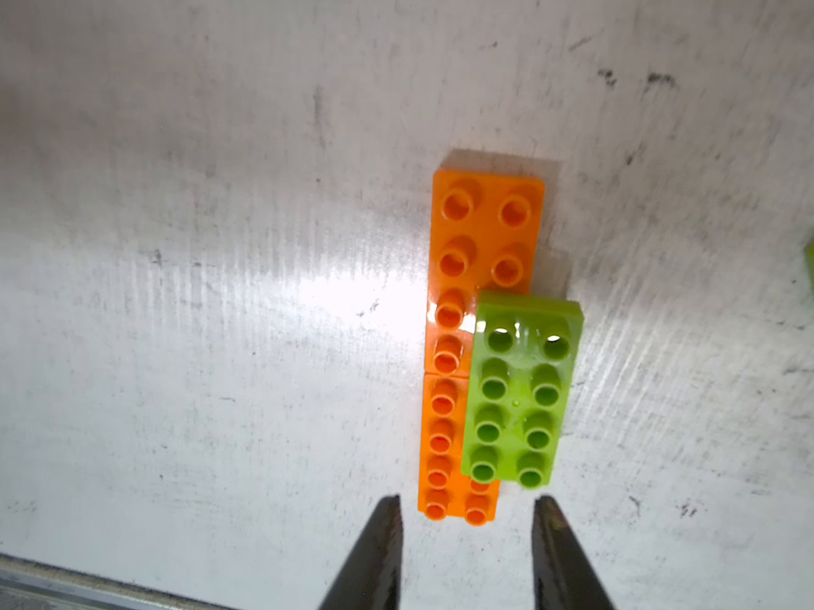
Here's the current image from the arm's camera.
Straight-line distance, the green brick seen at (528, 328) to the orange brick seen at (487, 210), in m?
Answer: ~0.034m
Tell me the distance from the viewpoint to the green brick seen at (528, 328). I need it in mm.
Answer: Depth: 118mm.
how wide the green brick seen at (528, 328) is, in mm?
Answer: Probably around 30mm.
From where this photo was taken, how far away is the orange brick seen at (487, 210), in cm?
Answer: 11.7cm or so.
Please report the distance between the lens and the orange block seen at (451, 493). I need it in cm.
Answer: Estimated at 15.3cm.
